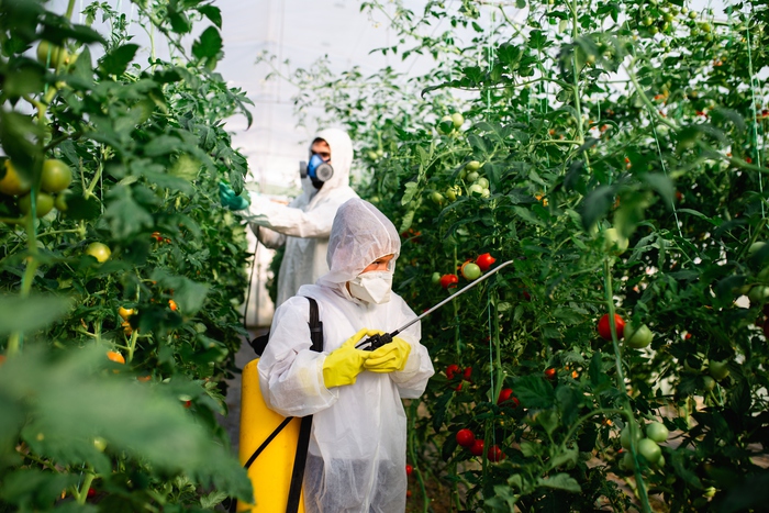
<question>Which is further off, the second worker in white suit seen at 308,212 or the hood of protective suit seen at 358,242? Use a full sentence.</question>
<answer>Of the two, the second worker in white suit seen at 308,212 and the hood of protective suit seen at 358,242, the farther is the second worker in white suit.</answer>
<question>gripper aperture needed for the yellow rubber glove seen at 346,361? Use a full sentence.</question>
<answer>In reality, the yellow rubber glove seen at 346,361 is 0.09 metres wide.</answer>
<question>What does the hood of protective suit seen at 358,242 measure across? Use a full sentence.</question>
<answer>For the hood of protective suit seen at 358,242, the width is 0.20 metres.</answer>
